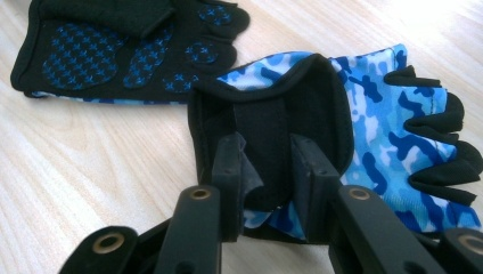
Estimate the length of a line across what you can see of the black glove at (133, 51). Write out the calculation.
Actual size ≈ 12.3 cm
Endpoints: (19, 51), (236, 51)
Apparent size = 236 - 19 = 217 px
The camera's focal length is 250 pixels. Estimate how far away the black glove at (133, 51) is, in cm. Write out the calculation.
Depth = focal length × actual size / apparent size = 250 × 12.3 / 217 = 14.2 cm
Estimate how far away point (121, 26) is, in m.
0.135
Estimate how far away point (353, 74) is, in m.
0.103
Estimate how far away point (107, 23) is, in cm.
13.7
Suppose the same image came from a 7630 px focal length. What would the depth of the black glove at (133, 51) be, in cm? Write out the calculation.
Depth = focal length × actual size / apparent size = 7630 × 12.3 / 217 = 432.5 cm
